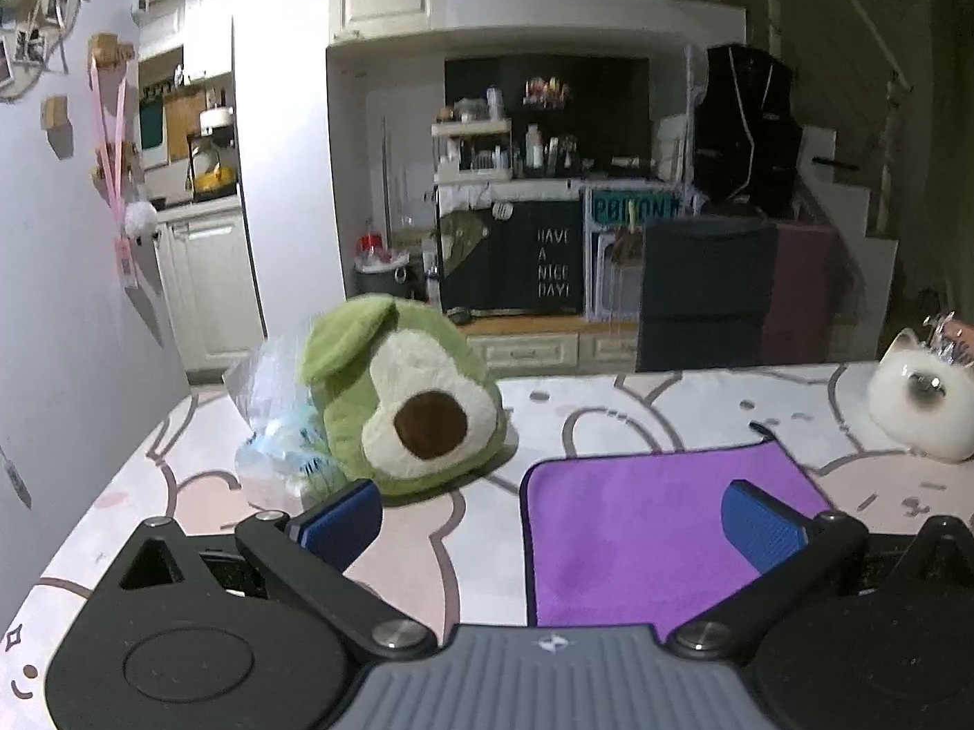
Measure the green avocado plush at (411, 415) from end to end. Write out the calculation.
Physical span ~ 19.2 cm
Edges: (354, 298), (444, 482)
Apparent span = sqrt((444 - 354)**2 + (482 - 298)**2) = 205 px
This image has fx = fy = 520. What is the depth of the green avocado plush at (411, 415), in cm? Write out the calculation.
Distance from the camera = focal length * physical span / apparent span = 520 * 19.2 / 205 = 48.7 cm
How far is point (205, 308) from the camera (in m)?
2.057
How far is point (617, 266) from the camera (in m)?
2.116
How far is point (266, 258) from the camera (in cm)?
196.7
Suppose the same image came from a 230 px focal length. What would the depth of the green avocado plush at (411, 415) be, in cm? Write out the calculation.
Distance from the camera = focal length * physical span / apparent span = 230 * 19.2 / 205 = 21.5 cm
